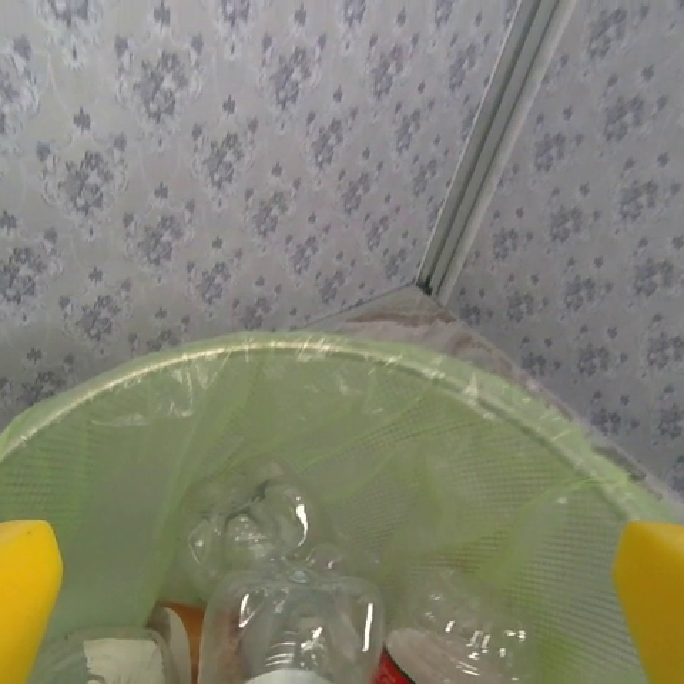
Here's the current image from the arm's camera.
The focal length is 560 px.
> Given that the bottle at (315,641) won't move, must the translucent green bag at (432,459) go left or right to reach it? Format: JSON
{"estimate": "left"}
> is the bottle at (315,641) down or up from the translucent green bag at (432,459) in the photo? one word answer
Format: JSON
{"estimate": "down"}
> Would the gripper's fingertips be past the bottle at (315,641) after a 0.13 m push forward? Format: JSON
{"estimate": true}
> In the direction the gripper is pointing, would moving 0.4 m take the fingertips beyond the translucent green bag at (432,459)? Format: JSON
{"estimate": true}
